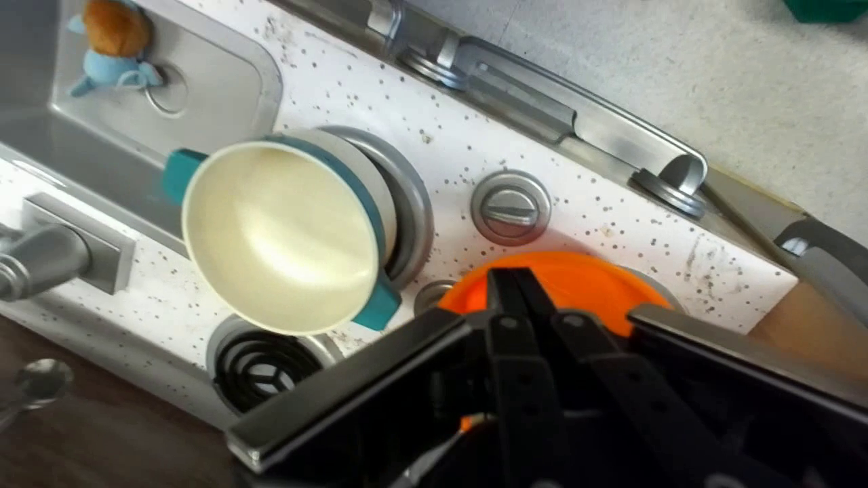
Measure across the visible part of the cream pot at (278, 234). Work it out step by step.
Actual size ≈ 12.8 cm
Opposite edges: (282, 132), (297, 335)
Size in pixels = √((297 − 282)² + (335 − 132)²) = 204 px
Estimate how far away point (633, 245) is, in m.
0.332
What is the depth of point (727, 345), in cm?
11.1
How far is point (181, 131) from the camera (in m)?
0.437
